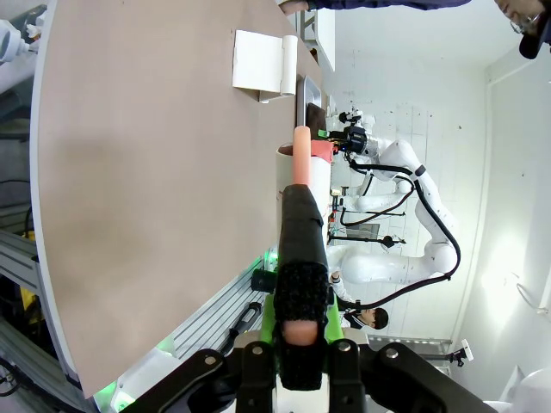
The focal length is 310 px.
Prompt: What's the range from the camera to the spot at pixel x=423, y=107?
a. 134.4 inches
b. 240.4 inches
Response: a

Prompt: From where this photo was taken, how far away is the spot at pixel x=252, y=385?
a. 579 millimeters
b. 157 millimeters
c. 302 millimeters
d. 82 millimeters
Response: d

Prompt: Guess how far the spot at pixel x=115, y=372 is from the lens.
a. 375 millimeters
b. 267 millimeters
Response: b

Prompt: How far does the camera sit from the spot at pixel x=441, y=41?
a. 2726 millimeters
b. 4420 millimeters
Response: a

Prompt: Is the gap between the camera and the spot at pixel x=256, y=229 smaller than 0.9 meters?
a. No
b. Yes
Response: b

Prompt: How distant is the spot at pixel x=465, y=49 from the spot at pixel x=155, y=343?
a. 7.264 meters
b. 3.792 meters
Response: b

